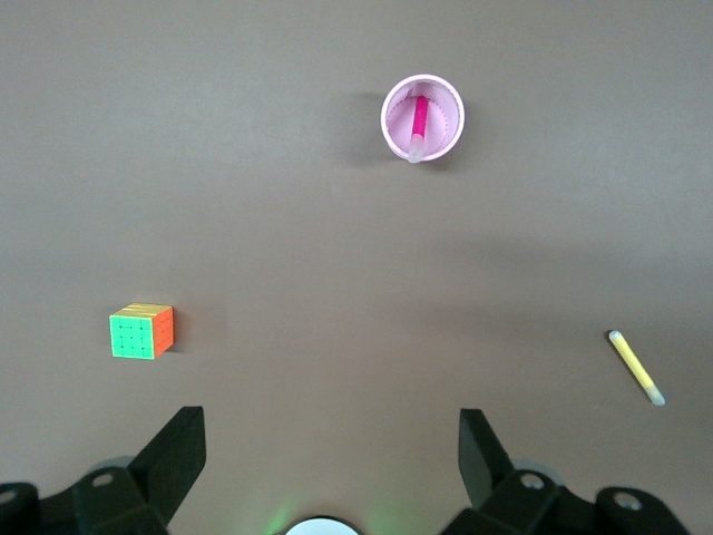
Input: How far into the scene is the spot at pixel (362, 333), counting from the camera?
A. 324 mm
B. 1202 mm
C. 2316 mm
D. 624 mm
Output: D
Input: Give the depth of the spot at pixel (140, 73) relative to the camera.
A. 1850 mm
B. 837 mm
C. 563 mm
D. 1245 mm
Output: C
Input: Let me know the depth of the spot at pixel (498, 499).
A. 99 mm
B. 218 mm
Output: A
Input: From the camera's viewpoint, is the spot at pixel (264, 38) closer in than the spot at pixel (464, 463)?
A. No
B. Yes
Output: A
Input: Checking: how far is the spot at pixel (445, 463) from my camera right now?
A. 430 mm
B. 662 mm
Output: B
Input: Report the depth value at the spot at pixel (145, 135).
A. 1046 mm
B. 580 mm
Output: B
